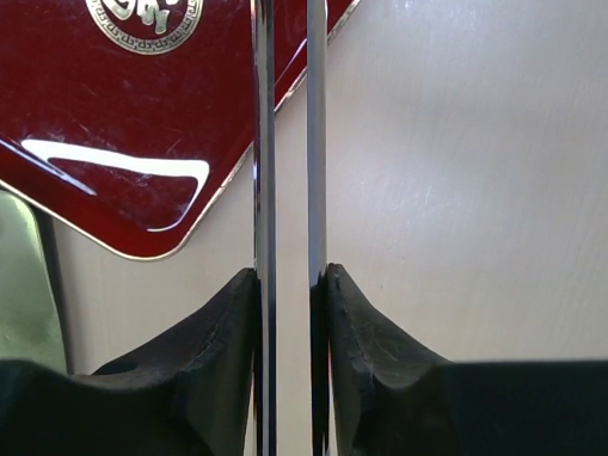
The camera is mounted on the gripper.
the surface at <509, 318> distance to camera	28.4 centimetres.
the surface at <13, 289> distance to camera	29.0 centimetres.
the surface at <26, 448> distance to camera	3.5 centimetres.
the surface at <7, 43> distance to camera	22.6 centimetres.
